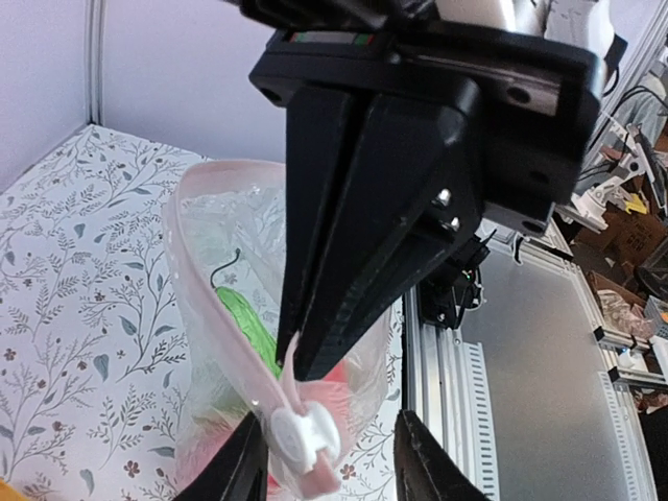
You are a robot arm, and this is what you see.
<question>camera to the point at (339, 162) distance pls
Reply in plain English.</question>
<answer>The point at (339, 162) sits about 8.3 centimeters away.</answer>
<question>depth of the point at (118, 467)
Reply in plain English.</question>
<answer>Roughly 26.1 centimeters.</answer>
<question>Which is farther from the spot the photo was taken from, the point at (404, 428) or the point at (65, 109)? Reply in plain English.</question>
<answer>It would be the point at (65, 109).</answer>
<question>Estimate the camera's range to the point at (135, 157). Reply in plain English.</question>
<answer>I'd estimate 59.2 centimeters.</answer>
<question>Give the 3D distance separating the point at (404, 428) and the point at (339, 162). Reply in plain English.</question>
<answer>~6.9 centimeters</answer>
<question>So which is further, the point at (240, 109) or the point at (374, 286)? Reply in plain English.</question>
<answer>The point at (240, 109), by depth.</answer>
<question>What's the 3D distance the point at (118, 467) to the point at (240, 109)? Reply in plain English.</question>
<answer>The distance is about 61.1 centimeters.</answer>
